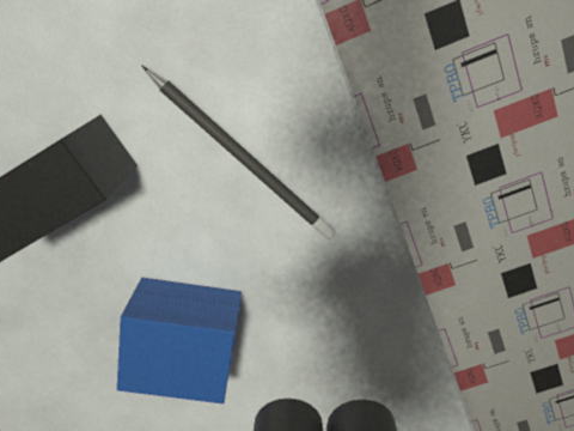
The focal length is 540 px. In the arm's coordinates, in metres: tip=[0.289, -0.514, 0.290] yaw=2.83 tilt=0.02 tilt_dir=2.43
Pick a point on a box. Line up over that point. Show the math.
Box: at (47, 189)
Going straight down, the gripper lands at: (303, 142)
Error right in the image ≈ -0.125 m
Error up in the image ≈ -0.011 m
Image right, in the arm's axes = (cos(yaw), sin(yaw)) = (cos(2.83), sin(2.83)) = (-0.952, 0.307)
Image up, in the arm's axes = (-sin(yaw), cos(yaw)) = (-0.307, -0.952)
Move = error right × image right + error up × image up = -0.125 × (-0.952, 0.307) + (-0.011) × (-0.307, -0.952) = (0.122, -0.028) m
Target = tip + move = (0.289, -0.514) + (0.122, -0.028) = (0.411, -0.542) m
Length of the move = √(0.122² + (-0.028)²) = 0.125 m
Lined up before moving (within 0.02 m)? 0.125 ≥ 0.02, so no
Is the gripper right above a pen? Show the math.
Pen: at (240, 153)
Going straight down, the gripper lands at: (303, 142)
Error right in the image ≈ -0.036 m
Error up in the image ≈ -0.006 m
Image right, in the arm's axes = (cos(yaw), sin(yaw)) = (cos(2.83), sin(2.83)) = (-0.952, 0.307)
Image up, in the arm's axes = (-sin(yaw), cos(yaw)) = (-0.307, -0.952)
Move = error right × image right + error up × image up = -0.036 × (-0.952, 0.307) + (-0.006) × (-0.307, -0.952) = (0.036, -0.005) m
Target = tip + move = (0.289, -0.514) + (0.036, -0.005) = (0.325, -0.519) m
Length of the move = √(0.036² + (-0.005)²) = 0.036 m
Lined up (within 0.02 m)? 0.036 ≥ 0.02, so no
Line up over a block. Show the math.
Block: at (177, 340)
Going straight down, the gripper lands at: (303, 142)
Error right in the image ≈ -0.070 m
Error up in the image ≈ -0.105 m
Image right, in the arm's axes = (cos(yaw), sin(yaw)) = (cos(2.83), sin(2.83)) = (-0.952, 0.307)
Image up, in the arm's axes = (-sin(yaw), cos(yaw)) = (-0.307, -0.952)
Move = error right × image right + error up × image up = -0.070 × (-0.952, 0.307) + (-0.105) × (-0.307, -0.952) = (0.099, 0.078) m
Target = tip + move = (0.289, -0.514) + (0.099, 0.078) = (0.388, -0.436) m
Length of the move = √(0.099² + 0.078²) = 0.126 m
Lined up before moving (within 0.02 m)? 0.126 ≥ 0.02, so no
